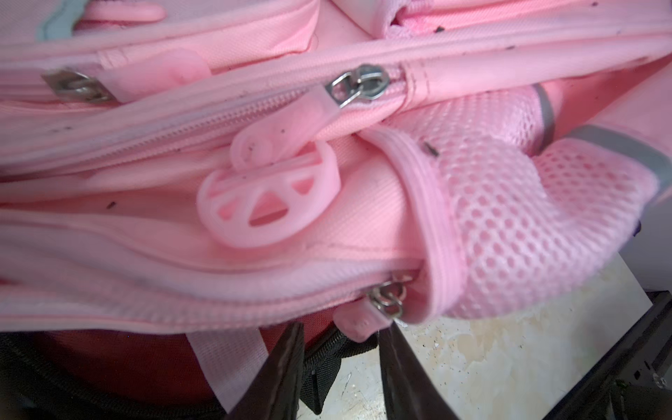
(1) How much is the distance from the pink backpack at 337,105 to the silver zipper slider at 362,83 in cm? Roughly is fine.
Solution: 1 centimeter
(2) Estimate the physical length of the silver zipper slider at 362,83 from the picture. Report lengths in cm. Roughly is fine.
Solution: 2 centimeters
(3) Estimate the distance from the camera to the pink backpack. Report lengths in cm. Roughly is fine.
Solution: 7 centimeters
